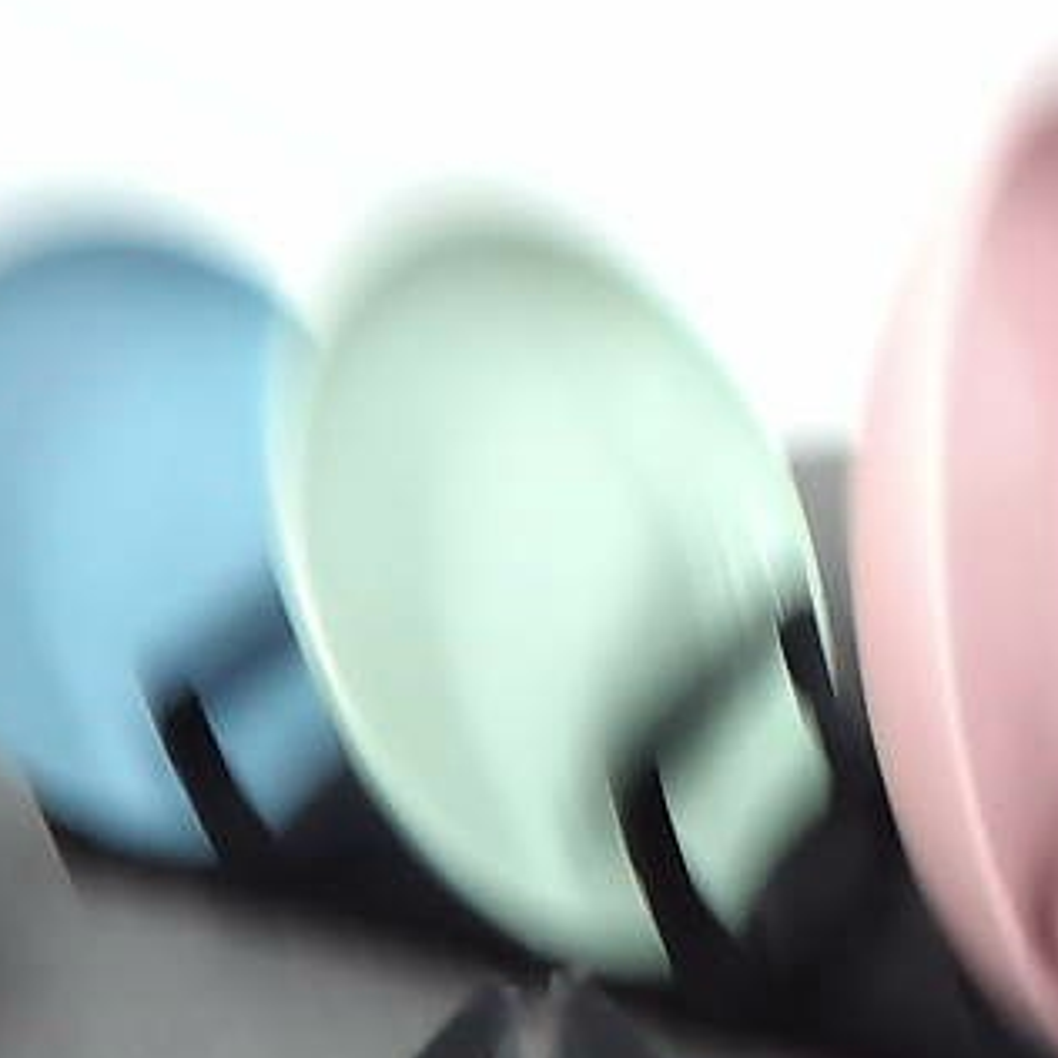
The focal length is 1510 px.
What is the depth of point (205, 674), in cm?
46.9
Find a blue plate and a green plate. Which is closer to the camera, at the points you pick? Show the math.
Blue plate: at (71, 443), depth ≈ 49.8 cm
Green plate: at (540, 510), depth ≈ 43.1 cm
Comparison: 43.1 < 49.8
Closer to the camera: green plate
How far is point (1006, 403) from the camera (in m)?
0.34
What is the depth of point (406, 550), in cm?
38.5
